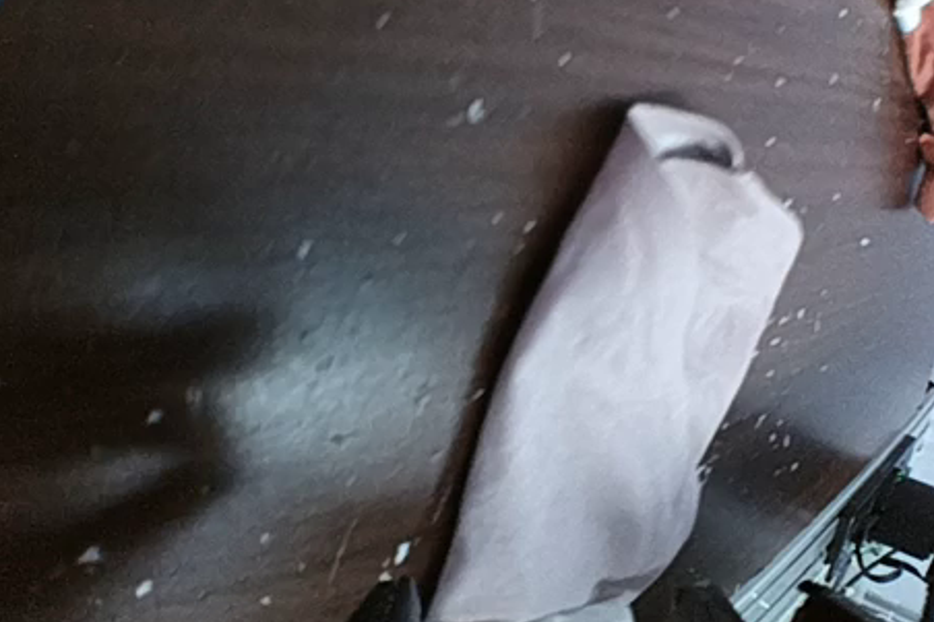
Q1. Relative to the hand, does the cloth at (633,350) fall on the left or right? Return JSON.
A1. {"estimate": "right"}

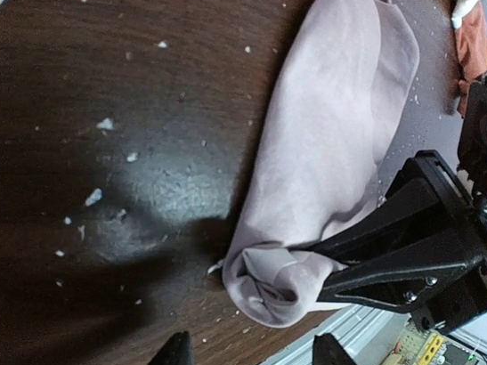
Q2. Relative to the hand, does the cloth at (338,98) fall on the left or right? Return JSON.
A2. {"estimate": "right"}

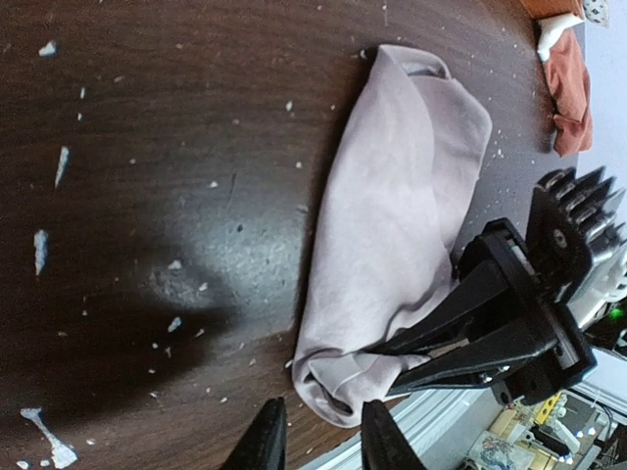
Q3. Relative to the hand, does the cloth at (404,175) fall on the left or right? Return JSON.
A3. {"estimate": "right"}

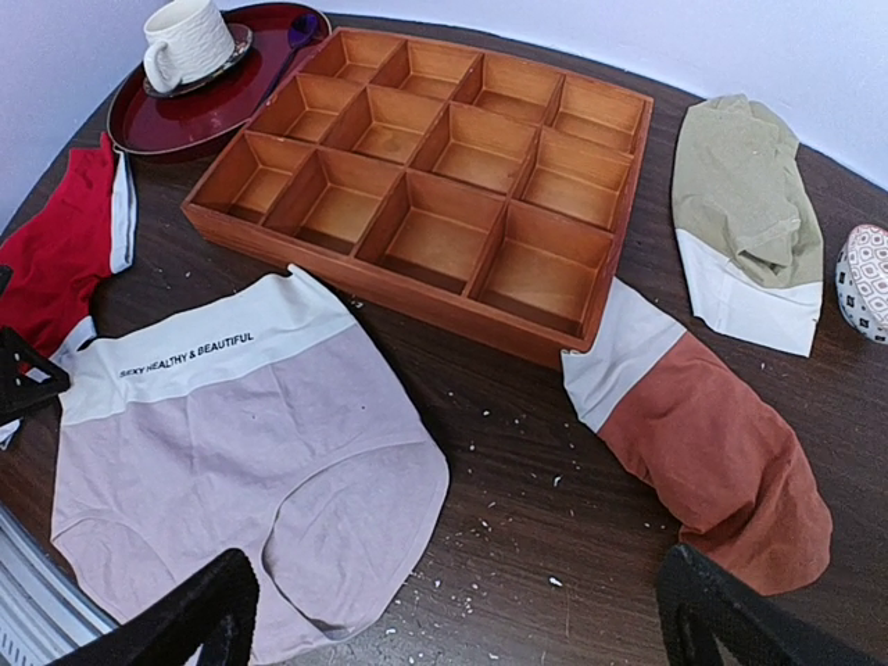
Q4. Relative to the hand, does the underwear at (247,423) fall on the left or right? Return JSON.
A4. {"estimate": "left"}

